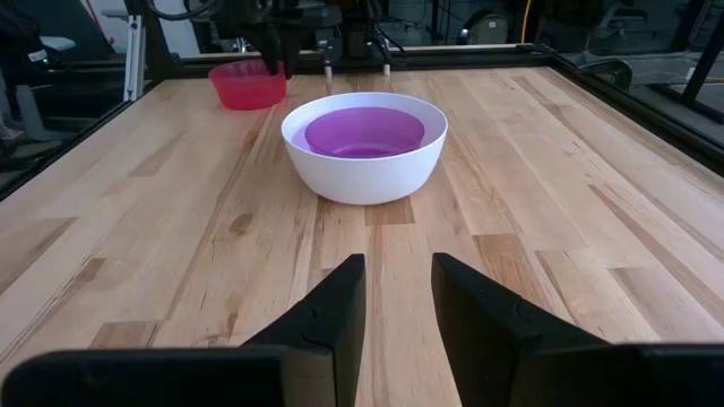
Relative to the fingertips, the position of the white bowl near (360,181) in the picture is higher.
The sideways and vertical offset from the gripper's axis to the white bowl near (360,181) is 0.019 m to the left and 0.038 m down.
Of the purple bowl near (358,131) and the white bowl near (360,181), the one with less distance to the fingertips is the white bowl.
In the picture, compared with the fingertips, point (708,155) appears higher.
